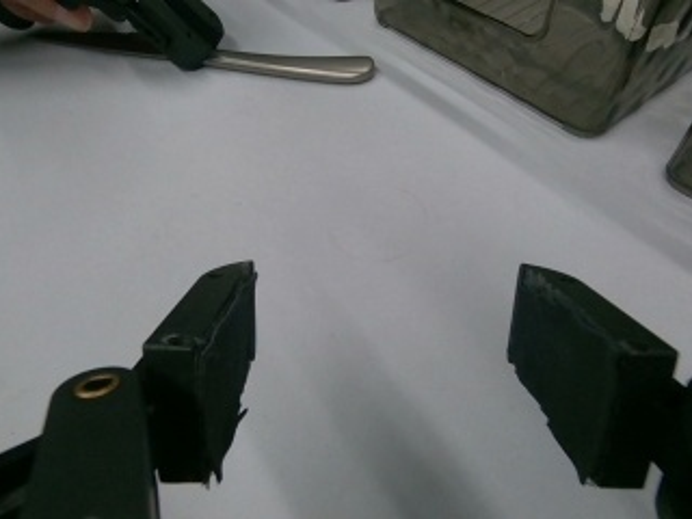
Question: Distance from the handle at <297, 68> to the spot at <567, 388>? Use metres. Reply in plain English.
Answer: The estimated distance from the handle at <297, 68> to the spot at <567, 388> is 0.216 metres.

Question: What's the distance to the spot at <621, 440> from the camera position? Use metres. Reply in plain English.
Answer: The camera is separated from the spot at <621, 440> by 0.071 metres.

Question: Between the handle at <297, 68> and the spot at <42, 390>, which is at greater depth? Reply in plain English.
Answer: For the handle at <297, 68> versus the spot at <42, 390>, the deeper object is the handle at <297, 68>.

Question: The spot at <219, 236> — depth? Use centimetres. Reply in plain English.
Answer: Along the camera's viewing axis, the spot at <219, 236> is 19.2 centimetres out.

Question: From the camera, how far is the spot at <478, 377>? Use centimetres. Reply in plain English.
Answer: The spot at <478, 377> lies at roughly 14.7 centimetres from the camera.

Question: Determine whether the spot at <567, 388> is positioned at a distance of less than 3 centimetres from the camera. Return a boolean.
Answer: false

